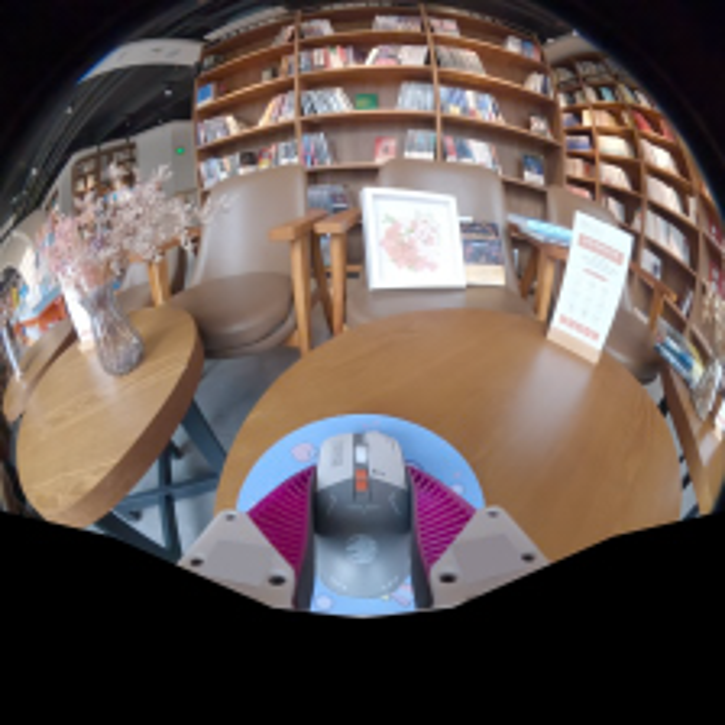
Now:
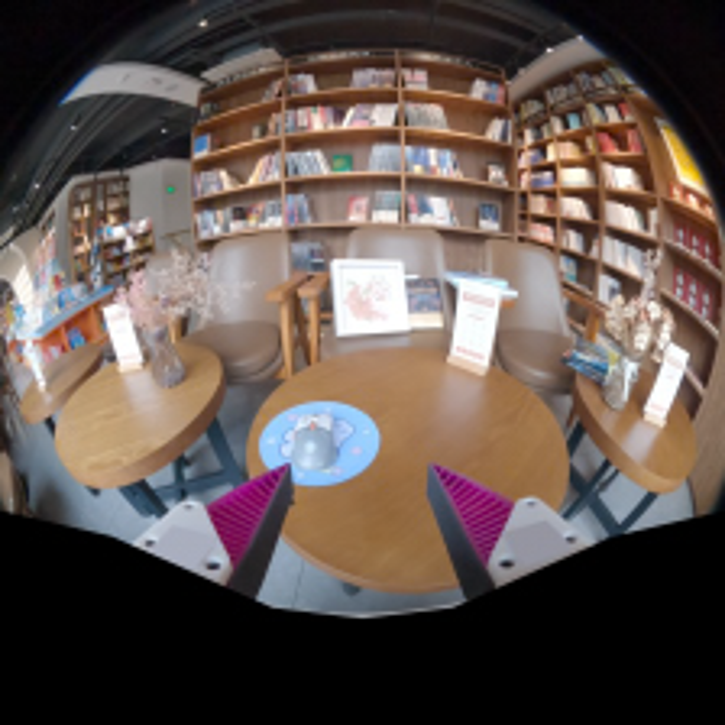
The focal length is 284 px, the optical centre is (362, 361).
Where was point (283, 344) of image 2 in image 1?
[296, 301]
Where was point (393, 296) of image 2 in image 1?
[443, 239]
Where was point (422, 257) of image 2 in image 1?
[475, 196]
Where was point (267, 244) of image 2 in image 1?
[277, 179]
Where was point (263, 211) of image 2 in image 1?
[276, 154]
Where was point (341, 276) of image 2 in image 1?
[376, 210]
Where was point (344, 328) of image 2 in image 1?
[380, 278]
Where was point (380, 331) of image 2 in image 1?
[428, 285]
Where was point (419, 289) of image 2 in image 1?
[474, 235]
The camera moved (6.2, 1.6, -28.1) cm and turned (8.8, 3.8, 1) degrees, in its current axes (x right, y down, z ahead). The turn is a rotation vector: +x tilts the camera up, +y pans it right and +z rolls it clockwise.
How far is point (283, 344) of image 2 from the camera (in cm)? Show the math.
Match in image 1: (296, 301)
Lens distortion: small
Corrected for the turn = (296, 301) rotated by (-8.8, -3.8, -1) degrees = (277, 346)
Shift in x = 277 - 283 = -6 px, too small to triangulate
Depth ≈ 106.2 cm
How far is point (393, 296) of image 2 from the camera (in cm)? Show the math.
Match in image 1: (443, 239)
Lens distortion: too large to triangulate
Depth ≈ 109.3 cm
